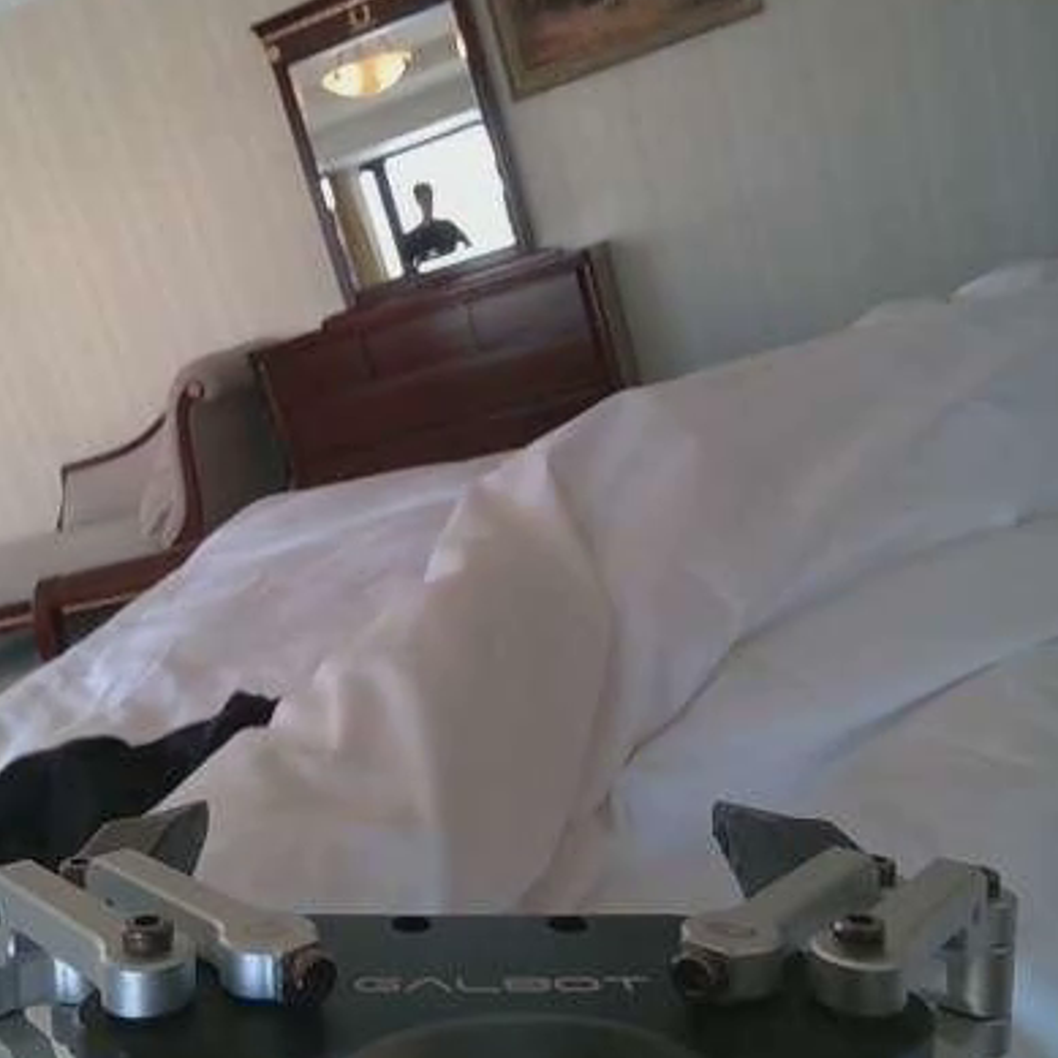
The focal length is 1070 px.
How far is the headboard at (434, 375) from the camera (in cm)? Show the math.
Physical span ≈ 114.3 cm
Edges: (276, 420), (622, 323)
Apparent span = sqrt((622 - 276)^2 + (420 - 323)^2) = 359 px
Depth = focal length * physical span / apparent span = 1070 * 114.3 / 359 = 340.7 cm
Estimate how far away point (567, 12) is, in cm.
328.2
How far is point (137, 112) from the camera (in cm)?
376.6
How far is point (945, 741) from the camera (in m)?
0.446
